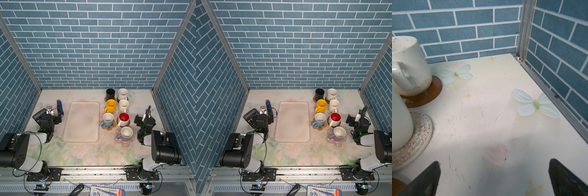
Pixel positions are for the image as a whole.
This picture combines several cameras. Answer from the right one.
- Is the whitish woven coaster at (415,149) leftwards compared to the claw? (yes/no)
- yes
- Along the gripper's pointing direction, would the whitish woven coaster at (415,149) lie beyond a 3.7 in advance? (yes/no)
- no
